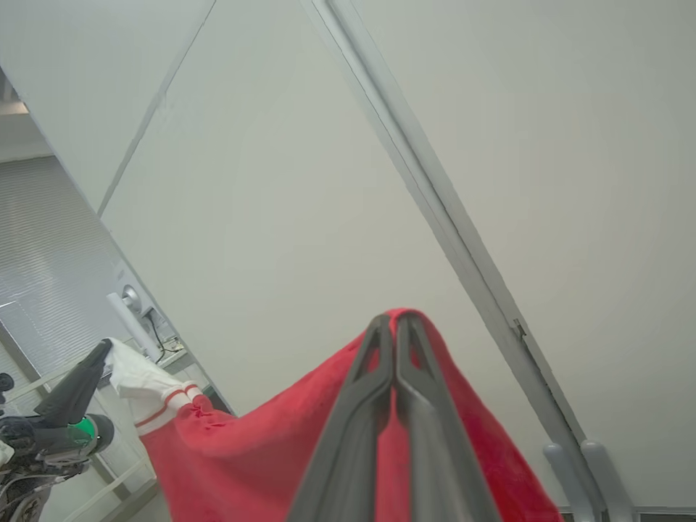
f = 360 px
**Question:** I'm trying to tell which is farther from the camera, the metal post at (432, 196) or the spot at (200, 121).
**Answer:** The spot at (200, 121)

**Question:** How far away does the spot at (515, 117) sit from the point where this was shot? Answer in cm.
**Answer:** About 48.8 cm

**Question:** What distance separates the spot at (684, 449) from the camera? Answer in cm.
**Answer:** About 46.7 cm

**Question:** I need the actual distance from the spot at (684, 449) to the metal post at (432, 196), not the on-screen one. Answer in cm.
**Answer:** About 56.8 cm

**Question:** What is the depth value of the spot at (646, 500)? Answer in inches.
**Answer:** About 20.7 in

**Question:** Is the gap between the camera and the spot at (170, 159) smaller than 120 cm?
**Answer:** Yep

